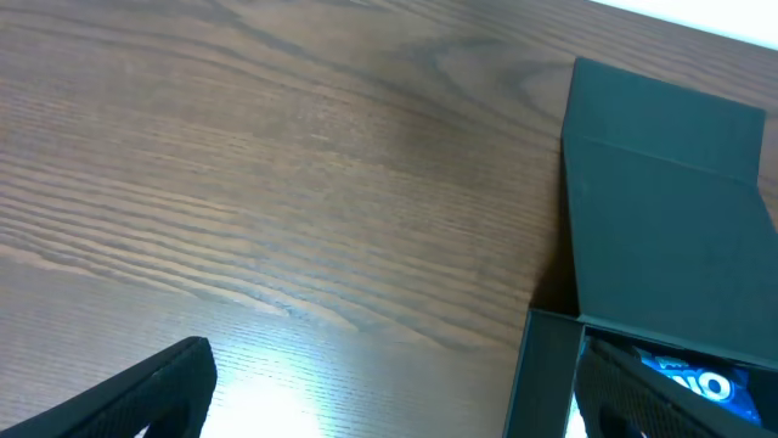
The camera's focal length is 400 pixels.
Would you say the blue Oreo pack is less than 20 cm from the gripper's fingertips?
(A) Yes (B) No
B
